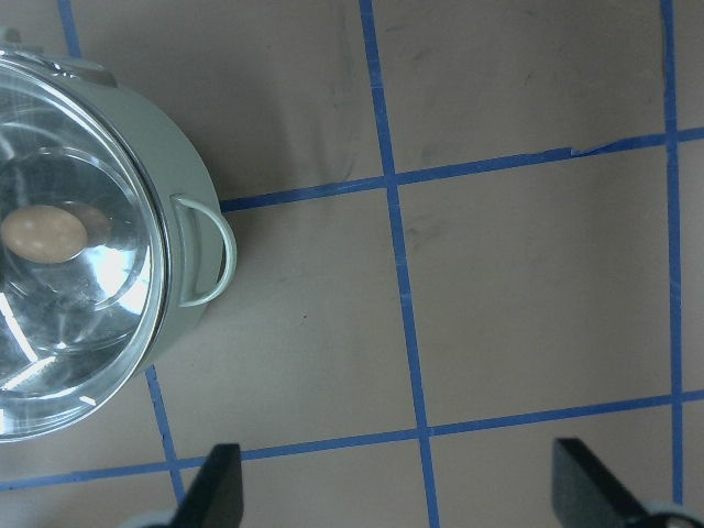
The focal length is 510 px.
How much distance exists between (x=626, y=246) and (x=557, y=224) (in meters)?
0.064

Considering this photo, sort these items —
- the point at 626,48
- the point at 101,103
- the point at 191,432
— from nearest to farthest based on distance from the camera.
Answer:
the point at 101,103
the point at 626,48
the point at 191,432

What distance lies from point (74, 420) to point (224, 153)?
0.758 feet

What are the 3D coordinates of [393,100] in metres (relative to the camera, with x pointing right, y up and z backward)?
(0.029, 0.132, -0.419)

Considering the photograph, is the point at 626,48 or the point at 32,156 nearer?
the point at 32,156

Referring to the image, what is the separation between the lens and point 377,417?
476 mm

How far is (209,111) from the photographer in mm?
423

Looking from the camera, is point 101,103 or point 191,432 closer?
point 101,103

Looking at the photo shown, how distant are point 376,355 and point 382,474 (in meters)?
0.121

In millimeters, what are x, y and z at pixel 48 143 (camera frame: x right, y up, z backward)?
(-230, 87, -377)

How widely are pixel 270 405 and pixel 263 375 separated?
3.0 cm

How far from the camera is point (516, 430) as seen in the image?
1.564ft

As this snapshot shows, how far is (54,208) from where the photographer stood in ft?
1.254

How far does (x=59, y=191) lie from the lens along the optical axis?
0.393 meters

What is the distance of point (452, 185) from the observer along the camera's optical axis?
0.432 meters

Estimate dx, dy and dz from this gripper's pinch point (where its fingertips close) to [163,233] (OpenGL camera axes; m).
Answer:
(-0.130, 0.076, -0.151)

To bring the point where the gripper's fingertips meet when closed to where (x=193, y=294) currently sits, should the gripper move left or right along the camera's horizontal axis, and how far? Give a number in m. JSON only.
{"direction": "left", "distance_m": 0.121}

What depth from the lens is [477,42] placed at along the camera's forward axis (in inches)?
16.12

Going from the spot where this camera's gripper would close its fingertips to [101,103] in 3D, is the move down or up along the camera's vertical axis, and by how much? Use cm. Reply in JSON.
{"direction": "up", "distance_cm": 15.6}

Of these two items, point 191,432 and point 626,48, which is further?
point 191,432

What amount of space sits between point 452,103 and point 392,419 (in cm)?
28.8

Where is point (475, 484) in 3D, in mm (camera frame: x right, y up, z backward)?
(113, -216, -489)

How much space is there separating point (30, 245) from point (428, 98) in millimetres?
325

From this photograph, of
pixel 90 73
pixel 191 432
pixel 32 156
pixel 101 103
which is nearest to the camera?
pixel 101 103

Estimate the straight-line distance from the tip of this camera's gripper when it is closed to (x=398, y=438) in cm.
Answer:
33.9

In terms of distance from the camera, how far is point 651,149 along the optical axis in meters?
0.424

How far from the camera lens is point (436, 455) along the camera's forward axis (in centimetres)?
48.3
